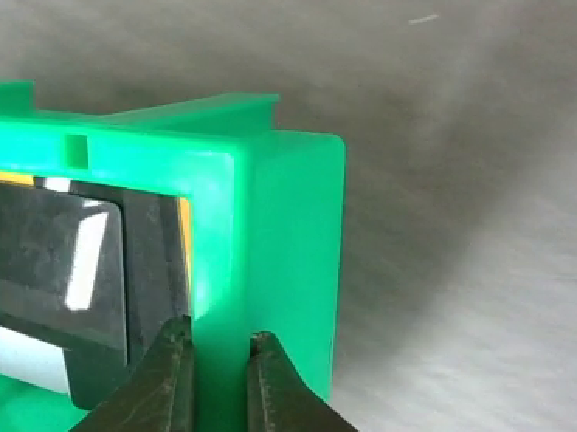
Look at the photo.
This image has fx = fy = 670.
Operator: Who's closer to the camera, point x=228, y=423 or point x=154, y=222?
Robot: Point x=228, y=423.
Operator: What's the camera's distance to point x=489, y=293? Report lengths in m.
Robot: 0.228 m.
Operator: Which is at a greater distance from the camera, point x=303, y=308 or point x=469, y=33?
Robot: Point x=469, y=33.
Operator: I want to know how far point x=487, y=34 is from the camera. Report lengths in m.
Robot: 0.215 m.
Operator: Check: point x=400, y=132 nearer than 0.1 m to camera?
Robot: No.
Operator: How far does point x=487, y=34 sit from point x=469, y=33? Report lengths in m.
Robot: 0.006 m.
